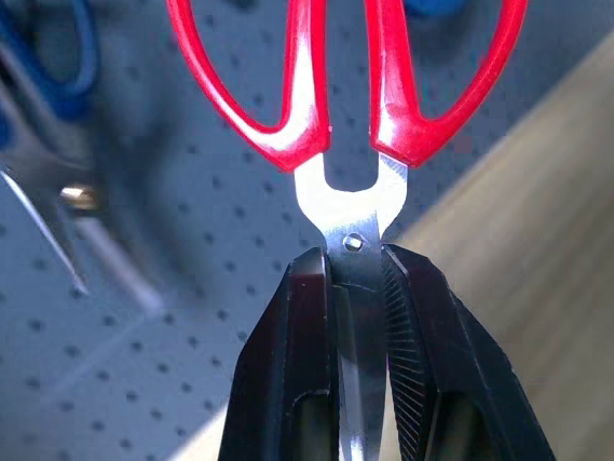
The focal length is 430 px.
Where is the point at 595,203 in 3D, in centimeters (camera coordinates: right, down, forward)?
(20.5, -1.9, 29.6)

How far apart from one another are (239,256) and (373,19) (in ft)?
0.69

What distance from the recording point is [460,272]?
0.31 m

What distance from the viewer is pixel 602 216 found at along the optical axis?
286mm

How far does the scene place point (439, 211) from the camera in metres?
0.36

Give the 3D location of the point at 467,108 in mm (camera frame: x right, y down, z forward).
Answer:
(37, -28, 97)

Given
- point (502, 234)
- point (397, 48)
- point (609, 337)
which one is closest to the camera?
point (397, 48)

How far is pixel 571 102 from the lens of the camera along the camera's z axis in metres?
0.38

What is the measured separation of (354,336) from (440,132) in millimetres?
51

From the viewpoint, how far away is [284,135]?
9.8 centimetres

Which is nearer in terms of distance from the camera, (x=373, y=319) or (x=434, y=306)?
(x=434, y=306)

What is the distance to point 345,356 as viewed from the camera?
0.10 m

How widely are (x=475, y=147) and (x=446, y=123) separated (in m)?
0.30

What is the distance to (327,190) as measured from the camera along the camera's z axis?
9.9 centimetres

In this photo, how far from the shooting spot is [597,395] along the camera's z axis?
0.22 m

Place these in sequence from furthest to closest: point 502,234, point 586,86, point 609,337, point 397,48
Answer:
point 586,86 → point 502,234 → point 609,337 → point 397,48

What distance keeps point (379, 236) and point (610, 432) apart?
19.6 centimetres

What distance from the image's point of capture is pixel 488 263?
0.30 m

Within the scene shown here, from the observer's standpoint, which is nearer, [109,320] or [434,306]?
[434,306]

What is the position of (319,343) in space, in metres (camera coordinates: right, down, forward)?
(0.002, 0.018, 0.066)

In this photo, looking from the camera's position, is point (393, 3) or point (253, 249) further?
point (253, 249)

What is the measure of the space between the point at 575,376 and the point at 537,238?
0.10m

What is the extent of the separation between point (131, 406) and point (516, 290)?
0.881 ft
